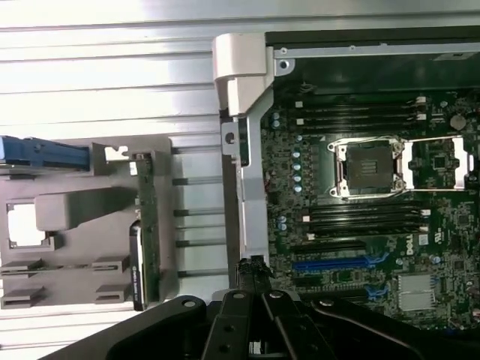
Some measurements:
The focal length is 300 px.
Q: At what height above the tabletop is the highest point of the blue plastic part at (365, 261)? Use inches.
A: 1.1 inches
